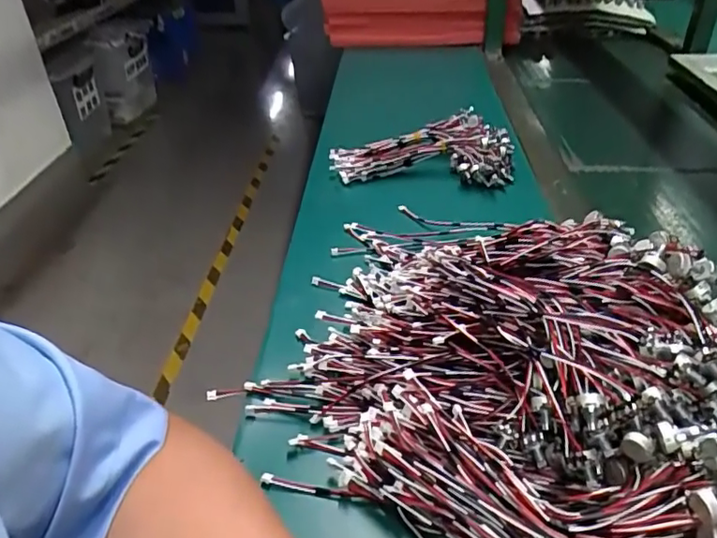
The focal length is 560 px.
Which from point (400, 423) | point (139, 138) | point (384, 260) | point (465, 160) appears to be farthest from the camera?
point (139, 138)

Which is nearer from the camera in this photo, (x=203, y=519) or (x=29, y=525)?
(x=29, y=525)

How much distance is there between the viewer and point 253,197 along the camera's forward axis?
1996mm

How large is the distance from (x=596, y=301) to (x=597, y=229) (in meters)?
0.095

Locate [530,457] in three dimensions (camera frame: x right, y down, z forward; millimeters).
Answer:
(108, 118, 346)

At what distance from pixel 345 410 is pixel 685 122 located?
888 mm

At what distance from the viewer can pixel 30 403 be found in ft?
0.910

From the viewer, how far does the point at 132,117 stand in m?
2.369

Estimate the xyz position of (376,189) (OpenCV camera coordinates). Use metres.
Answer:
(0.023, -0.099, 0.707)

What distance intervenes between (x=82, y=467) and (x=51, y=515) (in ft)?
0.081

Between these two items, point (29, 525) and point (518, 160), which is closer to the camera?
point (29, 525)

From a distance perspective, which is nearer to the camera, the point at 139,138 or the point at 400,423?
the point at 400,423

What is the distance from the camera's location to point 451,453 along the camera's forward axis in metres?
0.347

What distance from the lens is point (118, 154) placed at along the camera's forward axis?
212.9 centimetres

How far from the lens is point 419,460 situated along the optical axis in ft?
1.153

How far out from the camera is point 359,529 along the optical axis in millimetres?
359

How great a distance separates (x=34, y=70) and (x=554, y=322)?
1.845 meters

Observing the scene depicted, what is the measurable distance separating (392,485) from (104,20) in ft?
7.681

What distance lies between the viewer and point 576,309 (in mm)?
338

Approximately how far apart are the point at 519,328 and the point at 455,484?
4.09 inches

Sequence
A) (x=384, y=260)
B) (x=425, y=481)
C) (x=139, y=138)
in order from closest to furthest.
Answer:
(x=425, y=481), (x=384, y=260), (x=139, y=138)

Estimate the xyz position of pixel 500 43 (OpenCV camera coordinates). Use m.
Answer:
(0.279, -0.440, 1.083)

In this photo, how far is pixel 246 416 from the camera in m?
0.426
